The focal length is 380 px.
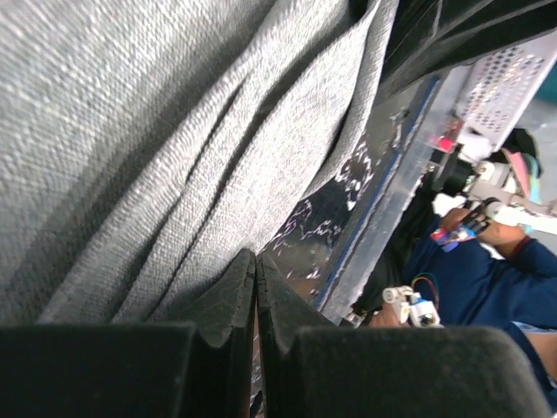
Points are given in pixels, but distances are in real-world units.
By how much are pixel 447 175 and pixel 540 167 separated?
1719mm

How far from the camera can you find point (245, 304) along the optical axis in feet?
0.307

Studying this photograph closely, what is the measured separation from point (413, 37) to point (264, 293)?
0.096 meters

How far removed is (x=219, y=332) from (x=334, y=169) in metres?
0.101

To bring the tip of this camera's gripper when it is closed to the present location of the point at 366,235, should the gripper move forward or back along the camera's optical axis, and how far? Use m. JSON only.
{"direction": "forward", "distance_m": 0.330}

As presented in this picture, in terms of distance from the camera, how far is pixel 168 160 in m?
0.075

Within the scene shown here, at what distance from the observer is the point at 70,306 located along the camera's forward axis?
69 millimetres

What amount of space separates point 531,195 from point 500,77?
1.829m

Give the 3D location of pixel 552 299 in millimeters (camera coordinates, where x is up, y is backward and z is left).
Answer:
(-245, -1045, -743)

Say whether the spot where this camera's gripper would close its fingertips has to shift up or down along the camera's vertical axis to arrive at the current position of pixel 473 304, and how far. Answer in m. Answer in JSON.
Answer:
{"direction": "down", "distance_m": 0.249}

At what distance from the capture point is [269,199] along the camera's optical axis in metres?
0.127

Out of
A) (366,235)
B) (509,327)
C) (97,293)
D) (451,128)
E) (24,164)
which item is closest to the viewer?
(24,164)

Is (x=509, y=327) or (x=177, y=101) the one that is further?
(x=509, y=327)

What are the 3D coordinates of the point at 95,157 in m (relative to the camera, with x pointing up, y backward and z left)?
(0.009, -0.063, 0.032)

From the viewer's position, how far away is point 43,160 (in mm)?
55

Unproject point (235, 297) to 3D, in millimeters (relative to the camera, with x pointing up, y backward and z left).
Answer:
(-22, -94, 11)

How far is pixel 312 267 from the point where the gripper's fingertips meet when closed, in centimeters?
14.6

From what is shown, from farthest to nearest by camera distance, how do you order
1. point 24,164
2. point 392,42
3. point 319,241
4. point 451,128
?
1. point 451,128
2. point 319,241
3. point 392,42
4. point 24,164

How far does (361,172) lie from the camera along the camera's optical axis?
0.287m

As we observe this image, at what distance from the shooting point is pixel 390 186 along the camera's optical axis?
458 mm

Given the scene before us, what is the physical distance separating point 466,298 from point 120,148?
3.835ft

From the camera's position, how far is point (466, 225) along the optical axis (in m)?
0.904

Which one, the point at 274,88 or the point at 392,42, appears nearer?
the point at 274,88

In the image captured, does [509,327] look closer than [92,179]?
No

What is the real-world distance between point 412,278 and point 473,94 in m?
0.565

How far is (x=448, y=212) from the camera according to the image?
1.046 metres

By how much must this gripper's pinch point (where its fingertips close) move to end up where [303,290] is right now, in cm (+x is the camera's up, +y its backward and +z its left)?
(-4.6, -15.5, -2.9)
